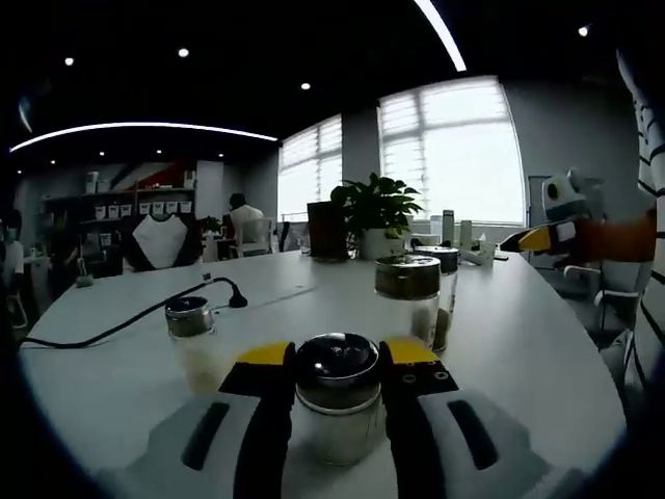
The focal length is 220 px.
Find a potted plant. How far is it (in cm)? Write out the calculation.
Position in the image: (375, 208)
Endpoints: (346, 222), (419, 205)
Size in the image = √((419 - 346)² + (222 - 205)²) = 75 px
Real size ≈ 31.6 cm
Distance from the camera = focal length × real size / size in the image = 220 × 31.6 / 75 = 92.7 cm
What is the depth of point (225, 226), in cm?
278.6
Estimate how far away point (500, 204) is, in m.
1.787
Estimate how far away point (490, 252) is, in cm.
66.6
